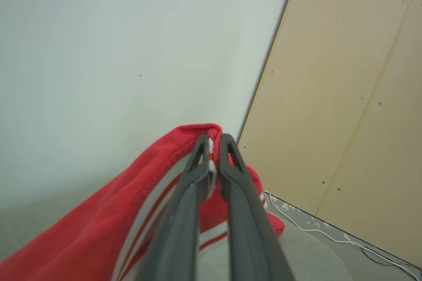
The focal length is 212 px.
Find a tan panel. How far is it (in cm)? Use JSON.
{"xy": [365, 79], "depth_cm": 76.3}
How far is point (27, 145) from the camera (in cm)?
40.1
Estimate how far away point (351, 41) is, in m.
0.78
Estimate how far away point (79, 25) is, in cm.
39.2
